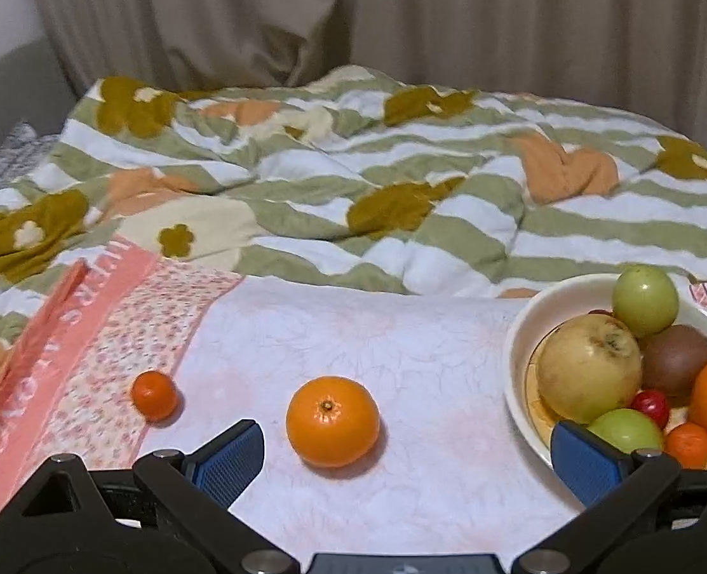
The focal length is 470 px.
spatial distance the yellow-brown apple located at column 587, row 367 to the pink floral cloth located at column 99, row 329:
42.0 cm
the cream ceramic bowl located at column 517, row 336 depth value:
31.3 cm
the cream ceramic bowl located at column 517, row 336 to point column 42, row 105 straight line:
166.9 cm
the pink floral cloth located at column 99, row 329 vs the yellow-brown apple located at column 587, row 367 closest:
the yellow-brown apple
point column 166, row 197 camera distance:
88.4 cm
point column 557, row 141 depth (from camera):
94.4 cm
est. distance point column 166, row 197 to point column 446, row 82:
90.2 cm
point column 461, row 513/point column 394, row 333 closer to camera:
point column 461, row 513
